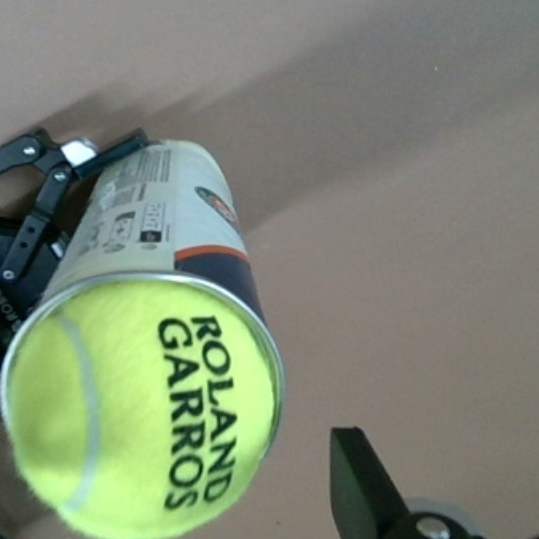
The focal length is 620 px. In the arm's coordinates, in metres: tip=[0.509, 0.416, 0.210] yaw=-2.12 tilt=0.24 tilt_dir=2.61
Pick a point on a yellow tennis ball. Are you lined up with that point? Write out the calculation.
Yellow tennis ball: at (141, 409)
Going straight down, the gripper lands at: (150, 439)
Gap right in the picture ≈ 0.000 m
Gap up in the picture ≈ 0.026 m
Picture right, in the arm's axes = (cos(yaw), sin(yaw)) = (cos(-2.12), sin(-2.12)) = (-0.522, -0.853)
Picture up, in the arm's axes = (-sin(yaw), cos(yaw)) = (0.853, -0.522)
Move = gap right × picture right + gap up × picture up = 0.000 × (-0.522, -0.853) + 0.026 × (0.853, -0.522) = (0.022, -0.014) m
Goal = tip + move = (0.509, 0.416) + (0.022, -0.014) = (0.531, 0.402) m
Length of the move = √(0.022² + (-0.014)²) = 0.026 m
Lined up (within 0.02 m)? 0.026 ≥ 0.02, so no
